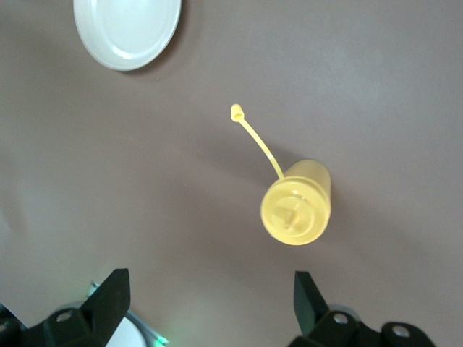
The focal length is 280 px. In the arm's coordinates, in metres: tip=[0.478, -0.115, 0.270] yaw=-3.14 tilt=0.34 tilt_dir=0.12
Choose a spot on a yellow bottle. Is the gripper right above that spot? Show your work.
Yellow bottle: at (296, 210)
Spot straight below the gripper: (284, 187)
Offset right in the picture ≈ 0.036 m
Offset up in the picture ≈ 0.014 m, ignoring height (the point only appears below the landing spot because of the viewpoint)
Picture right, in the arm's axes = (cos(yaw), sin(yaw)) = (cos(-3.14), sin(-3.14)) = (-1.000, -0.002)
Picture up, in the arm's axes = (-sin(yaw), cos(yaw)) = (0.002, -1.000)
Move = offset right * picture right + offset up * picture up = 0.036 * (-1.000, -0.002) + 0.014 * (0.002, -1.000) = (-0.036, -0.014) m
Target = tip + move = (0.478, -0.115) + (-0.036, -0.014) = (0.442, -0.129) m
Distance to move = sqrt((-0.036)^2 + (-0.014)^2) = 0.039 m
Lined up (within 0.02 m)? 0.039 >= 0.02, so no
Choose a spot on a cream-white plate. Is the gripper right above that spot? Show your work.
Cream-white plate: at (127, 29)
Spot straight below the gripper: (284, 187)
Offset right in the picture ≈ -0.258 m
Offset up in the picture ≈ 0.253 m
Picture right, in the arm's axes = (cos(yaw), sin(yaw)) = (cos(-3.14), sin(-3.14)) = (-1.000, -0.002)
Picture up, in the arm's axes = (-sin(yaw), cos(yaw)) = (0.002, -1.000)
Move = offset right * picture right + offset up * picture up = -0.258 * (-1.000, -0.002) + 0.253 * (0.002, -1.000) = (0.259, -0.252) m
Target = tip + move = (0.478, -0.115) + (0.259, -0.252) = (0.737, -0.367) m
Distance to move = sqrt(0.259^2 + (-0.252)^2) = 0.361 m
Lined up (within 0.02 m)? 0.361 >= 0.02, so no
